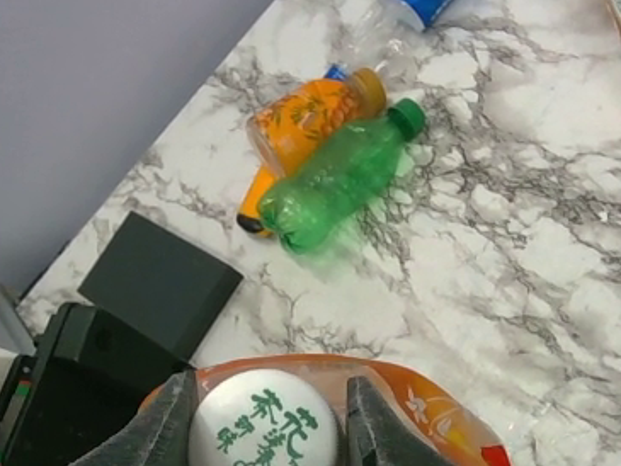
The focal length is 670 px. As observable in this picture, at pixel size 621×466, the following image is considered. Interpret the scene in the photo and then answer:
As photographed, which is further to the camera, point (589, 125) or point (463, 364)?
point (589, 125)

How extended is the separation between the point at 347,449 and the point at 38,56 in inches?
26.13

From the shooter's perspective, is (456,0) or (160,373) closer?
(160,373)

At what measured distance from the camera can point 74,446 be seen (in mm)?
224

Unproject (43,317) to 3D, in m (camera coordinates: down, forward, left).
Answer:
(0.091, 0.709, 0.288)

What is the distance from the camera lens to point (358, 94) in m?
0.583

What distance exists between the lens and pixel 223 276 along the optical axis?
58.0cm

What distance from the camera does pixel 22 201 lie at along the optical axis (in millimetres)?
742

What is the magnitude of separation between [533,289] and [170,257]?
323mm

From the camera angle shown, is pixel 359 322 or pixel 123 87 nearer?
pixel 359 322

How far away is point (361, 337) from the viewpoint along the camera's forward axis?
0.512 metres

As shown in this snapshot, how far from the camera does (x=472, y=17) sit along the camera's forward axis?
618 mm

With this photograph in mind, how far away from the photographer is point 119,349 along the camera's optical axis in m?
0.230

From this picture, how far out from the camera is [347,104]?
0.575m

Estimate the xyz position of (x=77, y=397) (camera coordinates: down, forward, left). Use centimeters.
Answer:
(5.7, 22.7, 8.1)

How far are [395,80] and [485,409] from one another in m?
0.318

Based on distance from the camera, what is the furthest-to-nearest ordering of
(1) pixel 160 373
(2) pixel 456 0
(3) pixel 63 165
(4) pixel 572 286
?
1. (3) pixel 63 165
2. (2) pixel 456 0
3. (4) pixel 572 286
4. (1) pixel 160 373

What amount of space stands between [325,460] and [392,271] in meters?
0.410

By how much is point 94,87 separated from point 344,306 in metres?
0.395

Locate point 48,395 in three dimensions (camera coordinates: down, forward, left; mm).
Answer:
(54, 216, 87)

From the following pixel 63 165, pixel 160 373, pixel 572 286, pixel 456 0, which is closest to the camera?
pixel 160 373

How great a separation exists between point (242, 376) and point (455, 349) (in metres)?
0.363

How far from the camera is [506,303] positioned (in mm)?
470
